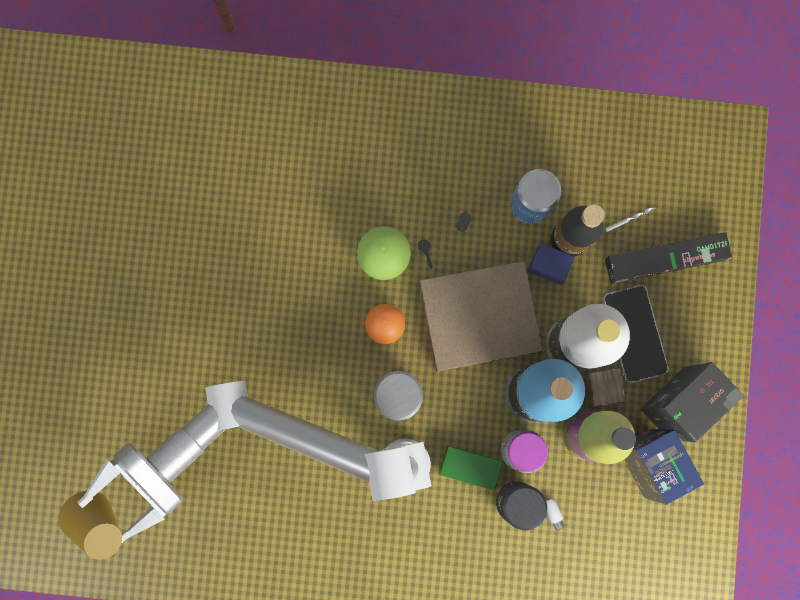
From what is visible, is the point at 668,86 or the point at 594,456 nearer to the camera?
the point at 594,456

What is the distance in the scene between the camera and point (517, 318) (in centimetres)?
188.8

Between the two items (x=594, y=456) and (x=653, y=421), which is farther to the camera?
(x=653, y=421)

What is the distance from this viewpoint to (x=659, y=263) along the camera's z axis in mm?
1894

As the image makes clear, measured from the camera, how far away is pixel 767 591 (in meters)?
2.74

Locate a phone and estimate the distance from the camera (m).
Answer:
(643, 334), 1.914 m

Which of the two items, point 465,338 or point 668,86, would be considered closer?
point 465,338

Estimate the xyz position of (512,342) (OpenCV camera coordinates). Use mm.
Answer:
(177, 67, 1884)

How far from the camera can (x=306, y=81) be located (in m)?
1.96

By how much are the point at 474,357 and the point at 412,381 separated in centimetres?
13.1

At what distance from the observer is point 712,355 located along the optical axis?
1.92m

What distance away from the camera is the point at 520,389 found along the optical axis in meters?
1.70

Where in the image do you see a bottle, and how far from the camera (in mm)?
[546, 391], 1628 mm

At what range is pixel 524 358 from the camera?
1.92m

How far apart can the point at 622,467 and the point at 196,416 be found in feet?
2.21

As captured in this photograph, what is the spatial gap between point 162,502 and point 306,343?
1.136 ft

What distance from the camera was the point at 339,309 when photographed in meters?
1.92

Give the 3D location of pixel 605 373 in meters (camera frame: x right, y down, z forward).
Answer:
(0.322, 0.115, 1.874)

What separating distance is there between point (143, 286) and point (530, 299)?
618 millimetres
